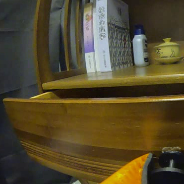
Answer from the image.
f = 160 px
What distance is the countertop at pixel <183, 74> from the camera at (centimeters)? Estimated at 19.3 cm.
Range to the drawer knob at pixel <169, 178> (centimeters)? Roughly 9.4 cm.
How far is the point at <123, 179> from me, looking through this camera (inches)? Looks like 3.8 in.
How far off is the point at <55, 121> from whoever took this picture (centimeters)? About 19.0 cm from the camera.
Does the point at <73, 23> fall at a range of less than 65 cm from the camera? Yes
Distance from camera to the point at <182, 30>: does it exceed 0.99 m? No
